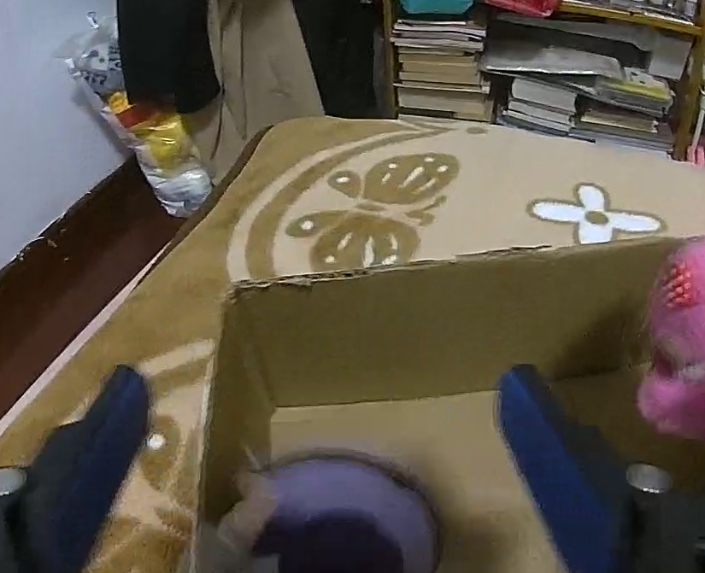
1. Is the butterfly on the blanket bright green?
No, it's brown.
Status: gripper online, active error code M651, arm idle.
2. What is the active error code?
Error code M651
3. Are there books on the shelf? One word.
Yes
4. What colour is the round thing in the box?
The round thing in the box is purple.
5. Depth ordering question: pixel (644,95) in front of the open cardboard box near (418,322) relative to the camera?
no
